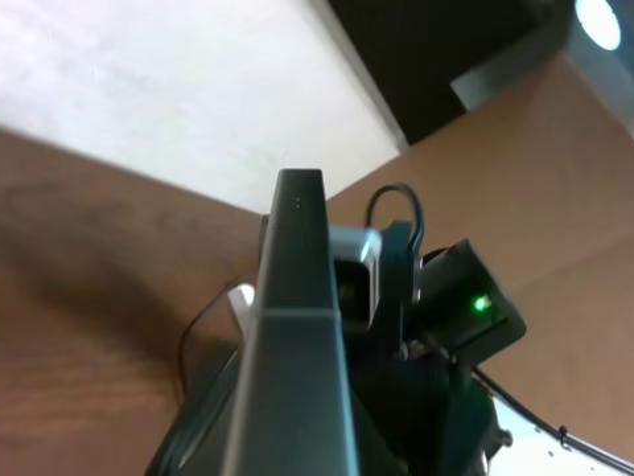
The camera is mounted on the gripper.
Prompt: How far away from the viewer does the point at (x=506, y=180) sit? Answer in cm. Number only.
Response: 96.6

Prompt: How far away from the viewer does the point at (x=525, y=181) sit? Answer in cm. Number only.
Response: 94.9

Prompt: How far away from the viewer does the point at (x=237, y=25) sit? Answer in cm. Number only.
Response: 51.4

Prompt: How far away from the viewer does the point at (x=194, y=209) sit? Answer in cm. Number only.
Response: 79.4

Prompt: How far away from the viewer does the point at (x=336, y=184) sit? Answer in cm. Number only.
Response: 110.3

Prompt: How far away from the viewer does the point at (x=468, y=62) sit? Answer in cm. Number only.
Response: 98.2

